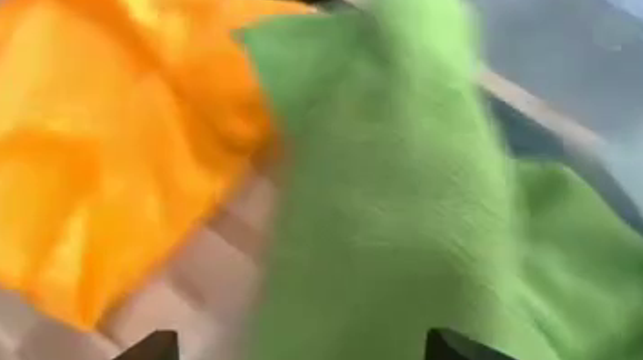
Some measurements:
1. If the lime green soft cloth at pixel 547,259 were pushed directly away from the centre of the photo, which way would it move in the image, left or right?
right
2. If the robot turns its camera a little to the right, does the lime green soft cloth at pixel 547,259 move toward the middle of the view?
yes
